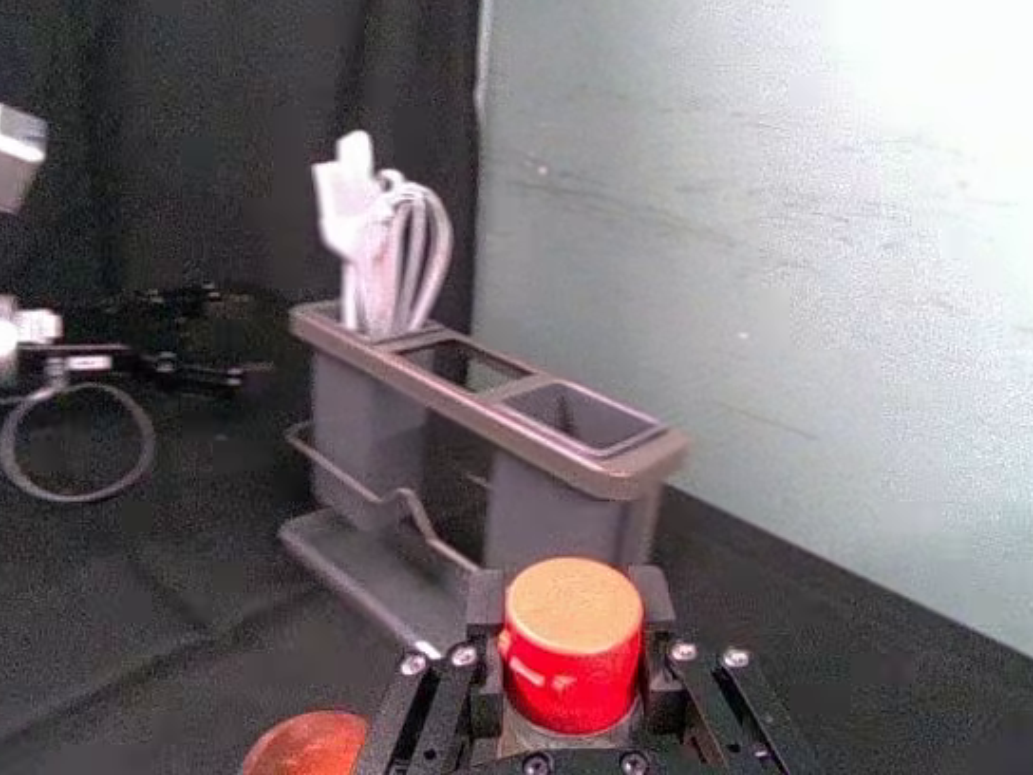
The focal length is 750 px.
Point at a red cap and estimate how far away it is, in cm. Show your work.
Location: (572, 646)
Opposite edges: (500, 640), (642, 650)
Size in pixels = √((642 − 500)² + (650 − 640)²) = 142 px
True size ≈ 2.5 cm
Depth = focal length × true size / size in pixels = 750 × 2.5 / 142 = 13.2 cm
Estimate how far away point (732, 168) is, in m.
0.849
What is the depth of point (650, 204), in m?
0.927
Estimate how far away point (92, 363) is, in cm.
46.7
